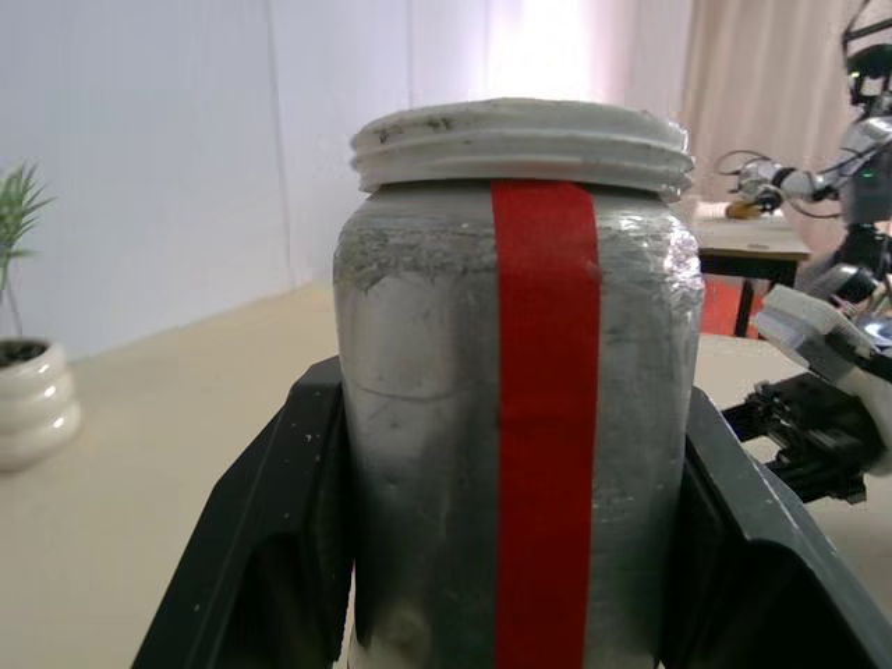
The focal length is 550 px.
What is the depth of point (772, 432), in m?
0.29
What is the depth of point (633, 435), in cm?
6.0
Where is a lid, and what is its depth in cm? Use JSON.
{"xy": [587, 142], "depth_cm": 6.0}
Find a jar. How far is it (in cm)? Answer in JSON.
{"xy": [519, 285], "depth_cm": 5.6}
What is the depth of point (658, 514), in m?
0.06
